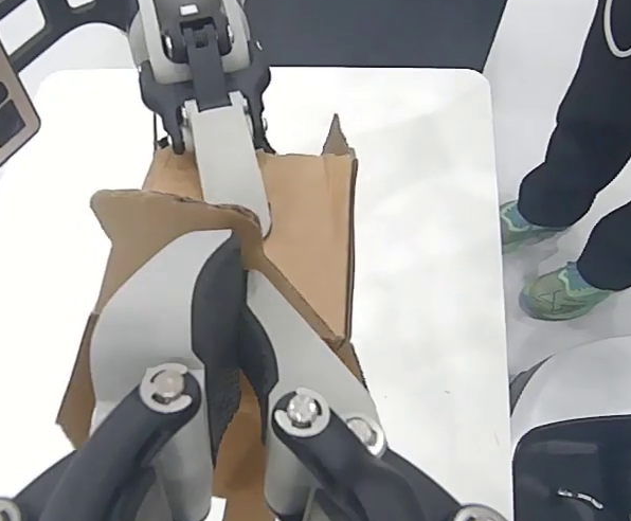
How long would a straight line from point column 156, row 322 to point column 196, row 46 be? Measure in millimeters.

116 mm

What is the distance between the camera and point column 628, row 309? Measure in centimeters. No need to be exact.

126 cm

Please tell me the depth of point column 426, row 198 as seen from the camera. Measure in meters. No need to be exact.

0.57 m

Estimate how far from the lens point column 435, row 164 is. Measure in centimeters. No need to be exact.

59 cm

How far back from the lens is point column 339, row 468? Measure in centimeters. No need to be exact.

8 cm

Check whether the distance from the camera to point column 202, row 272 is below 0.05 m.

No

